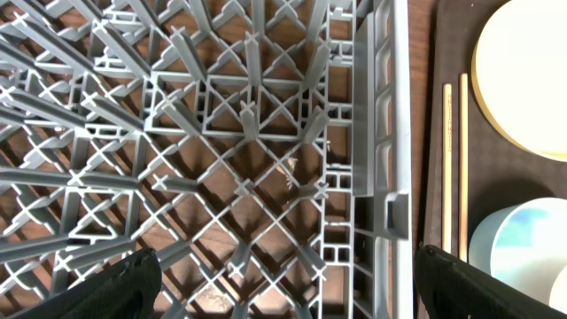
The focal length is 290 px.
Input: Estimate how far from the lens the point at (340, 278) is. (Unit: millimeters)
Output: 273 mm
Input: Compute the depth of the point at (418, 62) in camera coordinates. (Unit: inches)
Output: 12.1 in
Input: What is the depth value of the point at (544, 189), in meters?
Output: 0.298 m
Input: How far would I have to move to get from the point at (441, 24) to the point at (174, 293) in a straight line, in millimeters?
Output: 390 mm
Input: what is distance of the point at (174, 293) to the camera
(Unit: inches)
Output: 10.4 in
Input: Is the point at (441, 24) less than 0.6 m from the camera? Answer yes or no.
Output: yes
